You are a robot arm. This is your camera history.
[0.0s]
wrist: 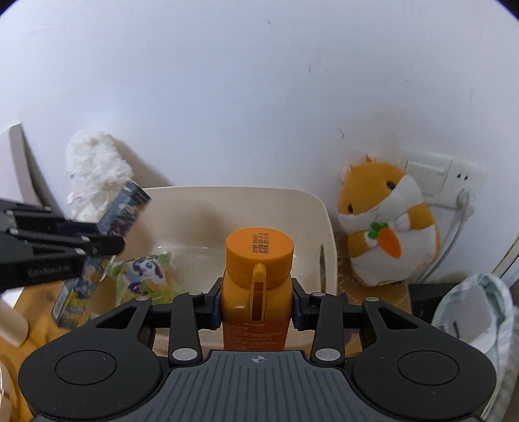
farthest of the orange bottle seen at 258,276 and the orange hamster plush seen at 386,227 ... the orange hamster plush
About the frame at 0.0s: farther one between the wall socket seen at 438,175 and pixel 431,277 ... pixel 431,277
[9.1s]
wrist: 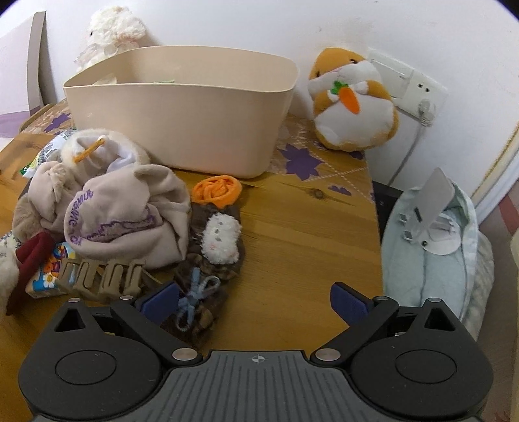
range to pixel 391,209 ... 39 centimetres
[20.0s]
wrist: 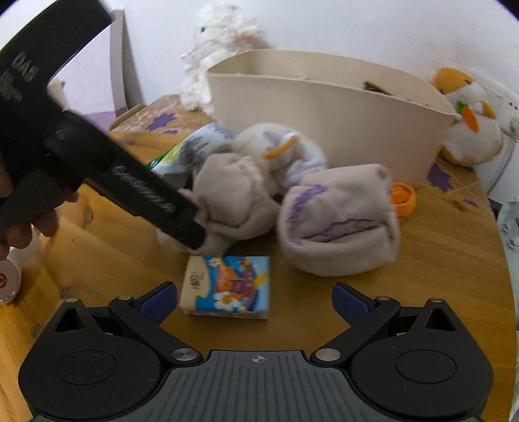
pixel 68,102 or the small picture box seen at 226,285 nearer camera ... the small picture box seen at 226,285
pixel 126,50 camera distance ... 46 centimetres
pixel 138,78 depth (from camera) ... 52 centimetres
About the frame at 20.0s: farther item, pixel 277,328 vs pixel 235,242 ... pixel 235,242
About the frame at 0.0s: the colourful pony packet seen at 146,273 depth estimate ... 27 centimetres
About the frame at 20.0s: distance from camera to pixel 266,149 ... 19 centimetres
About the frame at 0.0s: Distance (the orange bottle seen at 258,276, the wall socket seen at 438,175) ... 33 centimetres
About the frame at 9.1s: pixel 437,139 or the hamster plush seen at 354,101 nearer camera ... the hamster plush seen at 354,101
